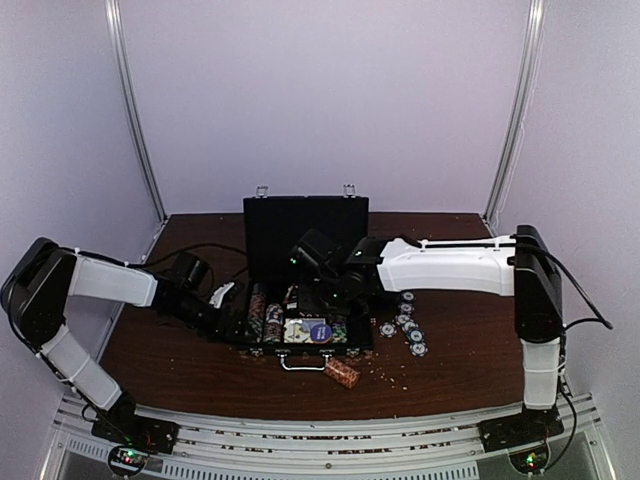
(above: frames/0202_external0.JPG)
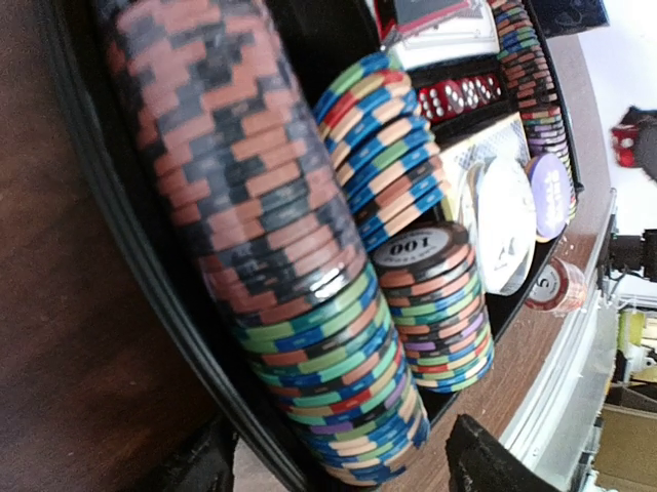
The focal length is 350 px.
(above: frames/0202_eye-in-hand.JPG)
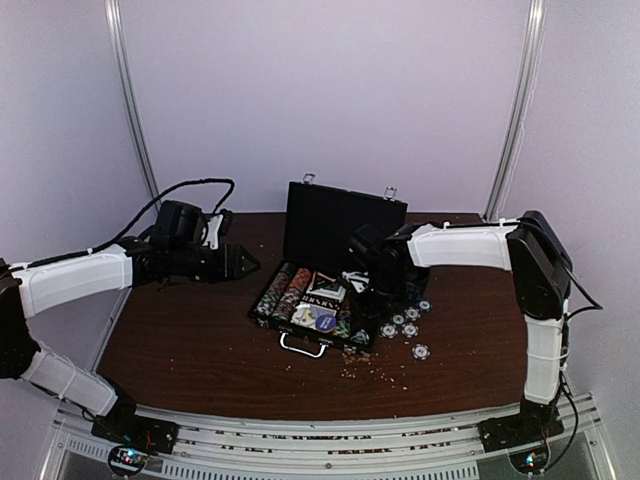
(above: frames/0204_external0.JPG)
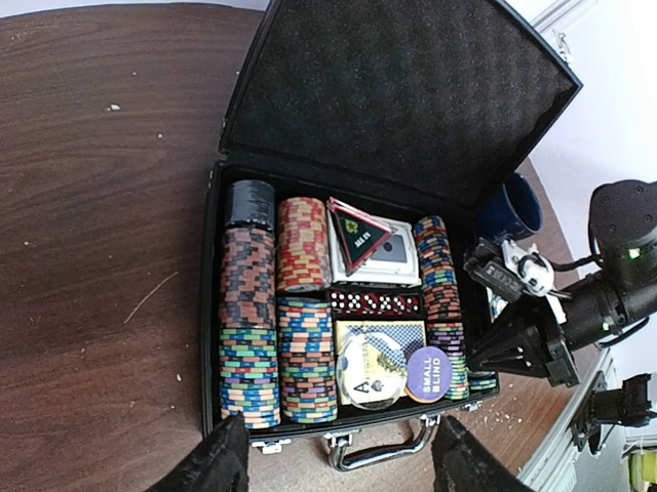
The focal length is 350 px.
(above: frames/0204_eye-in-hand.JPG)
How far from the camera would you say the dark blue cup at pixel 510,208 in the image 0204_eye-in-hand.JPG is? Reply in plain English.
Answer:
Looks like 352 mm.
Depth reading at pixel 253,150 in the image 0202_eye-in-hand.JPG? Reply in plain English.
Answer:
Depth: 57 mm.
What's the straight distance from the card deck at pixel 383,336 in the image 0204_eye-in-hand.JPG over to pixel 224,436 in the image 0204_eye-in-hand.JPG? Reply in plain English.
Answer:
Roughly 206 mm.
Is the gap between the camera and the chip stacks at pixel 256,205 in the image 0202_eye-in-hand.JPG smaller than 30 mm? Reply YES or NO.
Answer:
NO.
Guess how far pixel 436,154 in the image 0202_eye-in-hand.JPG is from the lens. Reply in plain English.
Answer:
Pixel 436,154 in the image 0202_eye-in-hand.JPG sits about 96 mm away.
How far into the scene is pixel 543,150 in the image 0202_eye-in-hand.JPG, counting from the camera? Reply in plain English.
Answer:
It's about 172 mm away.
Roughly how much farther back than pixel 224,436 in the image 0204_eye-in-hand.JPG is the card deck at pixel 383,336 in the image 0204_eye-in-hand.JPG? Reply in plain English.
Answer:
I'd say 194 mm.
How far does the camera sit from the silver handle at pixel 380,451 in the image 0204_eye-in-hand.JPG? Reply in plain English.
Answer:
Roughly 263 mm from the viewpoint.
